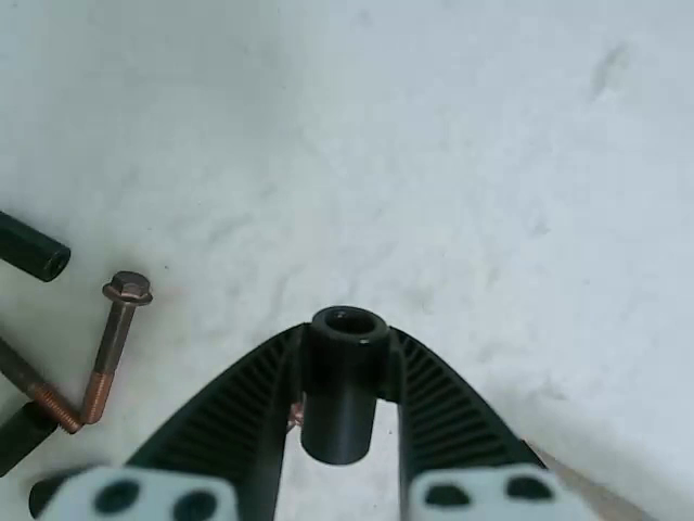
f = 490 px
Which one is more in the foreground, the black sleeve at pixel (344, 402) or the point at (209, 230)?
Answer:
The black sleeve at pixel (344, 402)
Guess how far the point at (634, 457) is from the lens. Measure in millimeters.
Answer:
255 mm
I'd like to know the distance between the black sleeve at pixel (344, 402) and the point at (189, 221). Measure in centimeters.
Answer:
13.0 cm
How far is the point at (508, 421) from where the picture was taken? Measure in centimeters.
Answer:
24.7 cm
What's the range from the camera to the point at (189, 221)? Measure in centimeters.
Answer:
21.9 cm
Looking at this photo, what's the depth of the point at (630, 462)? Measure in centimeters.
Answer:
25.6 cm
